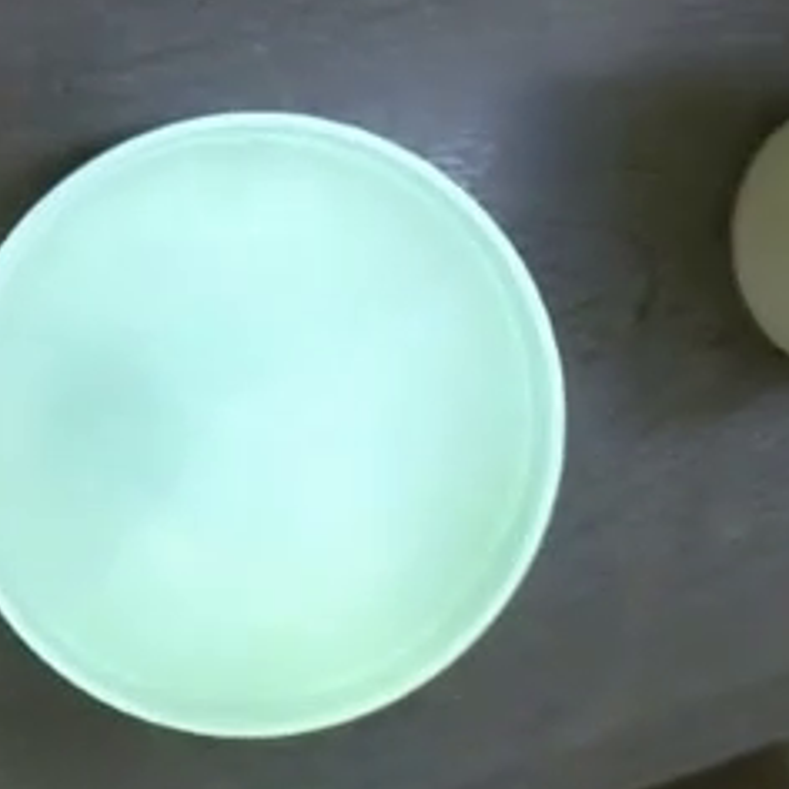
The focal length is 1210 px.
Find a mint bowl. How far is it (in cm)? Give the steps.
Pixel: (252, 422)
Endpoints: (252, 115), (252, 737)
Apparent size = 737 − 115 = 622 px
True size ≈ 12.7 cm
Distance = focal length × true size / apparent size = 1210 × 12.7 / 622 = 24.7 cm
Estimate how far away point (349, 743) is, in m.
0.30
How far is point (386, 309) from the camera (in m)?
0.25
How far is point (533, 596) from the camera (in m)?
0.31
